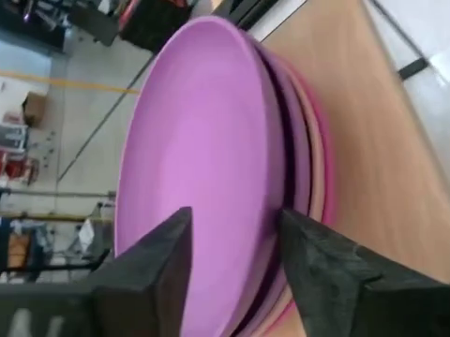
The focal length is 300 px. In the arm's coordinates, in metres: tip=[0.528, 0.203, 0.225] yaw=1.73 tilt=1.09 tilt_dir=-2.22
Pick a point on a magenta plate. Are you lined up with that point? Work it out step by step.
Magenta plate: pixel (203, 158)
Where the gripper would land, going straight down: (260, 226)
Gap right in the picture: about -0.067 m
Gap up in the picture: about 0.055 m
Picture right, in the arm's axes = (cos(yaw), sin(yaw)) = (cos(1.73), sin(1.73)) = (-0.159, 0.987)
Picture up, in the arm's axes = (-sin(yaw), cos(yaw)) = (-0.987, -0.159)
Move = gap right * picture right + gap up * picture up = -0.067 * (-0.159, 0.987) + 0.055 * (-0.987, -0.159) = (-0.044, -0.075) m
New position = tip + move = (0.528, 0.203) + (-0.044, -0.075) = (0.484, 0.128) m
Length of the move = sqrt((-0.044)^2 + (-0.075)^2) = 0.087 m
Lined up (within 0.02 m)? 0.087 >= 0.02, so no
